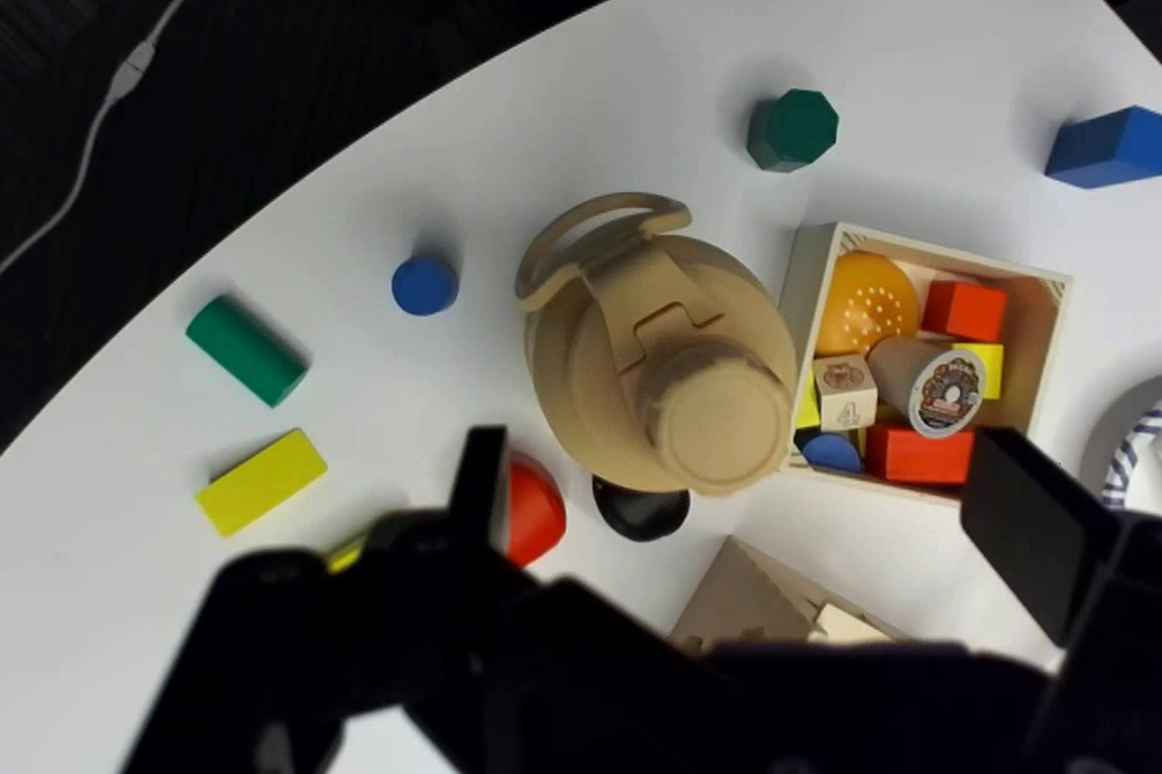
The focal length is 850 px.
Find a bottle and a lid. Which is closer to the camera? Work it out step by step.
Bottle: pixel (568, 363), depth ≈ 26.6 cm
Lid: pixel (725, 419), depth ≈ 23.0 cm
Comparison: 23.0 < 26.6
Answer: lid
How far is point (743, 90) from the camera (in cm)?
48.3
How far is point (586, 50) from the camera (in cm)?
47.4
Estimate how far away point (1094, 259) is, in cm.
50.7
